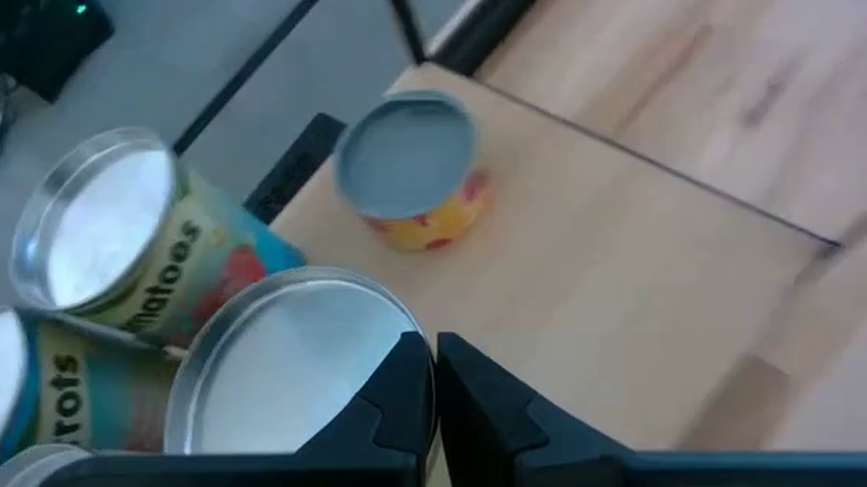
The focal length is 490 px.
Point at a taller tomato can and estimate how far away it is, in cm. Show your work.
Location: (139, 247)
Edges: (94, 321), (205, 182)
Size in pixels = √((205 - 94)² + (321 - 182)²) = 178 px
Real size ≈ 5.9 cm
Distance = focal length × real size / size in pixels = 490 × 5.9 / 178 = 16.2 cm
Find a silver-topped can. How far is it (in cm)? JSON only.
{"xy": [12, 381], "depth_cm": 15.6}
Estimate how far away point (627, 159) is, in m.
0.212
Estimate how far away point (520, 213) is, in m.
0.220
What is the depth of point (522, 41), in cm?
30.6
